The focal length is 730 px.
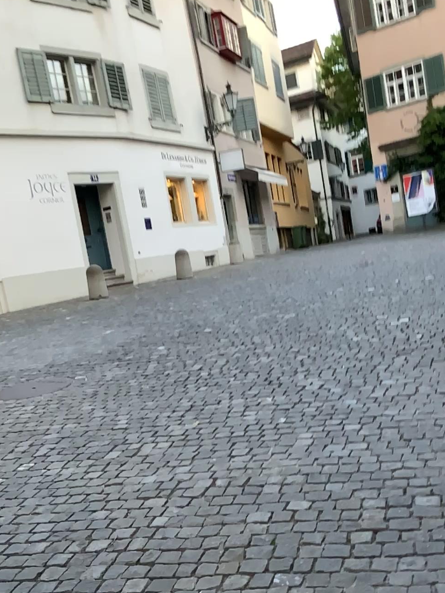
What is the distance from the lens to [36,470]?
4608 mm

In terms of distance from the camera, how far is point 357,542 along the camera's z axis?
287cm

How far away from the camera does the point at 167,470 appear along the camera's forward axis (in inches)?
165

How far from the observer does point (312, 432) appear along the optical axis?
4.37 metres

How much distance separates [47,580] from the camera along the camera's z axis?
3.03 meters

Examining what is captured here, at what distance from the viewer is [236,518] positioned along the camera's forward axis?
333 centimetres

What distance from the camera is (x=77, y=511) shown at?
3766mm

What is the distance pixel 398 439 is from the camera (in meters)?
3.97

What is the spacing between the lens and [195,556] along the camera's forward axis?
9.90 ft
